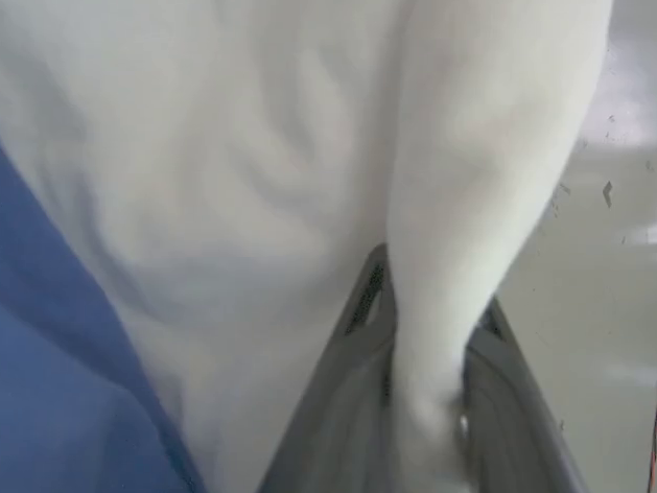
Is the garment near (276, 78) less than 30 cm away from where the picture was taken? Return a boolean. true
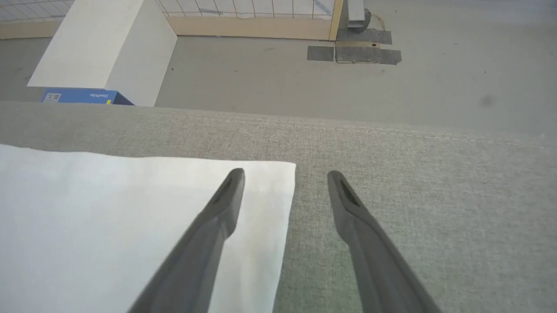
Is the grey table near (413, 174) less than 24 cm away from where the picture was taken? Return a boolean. true
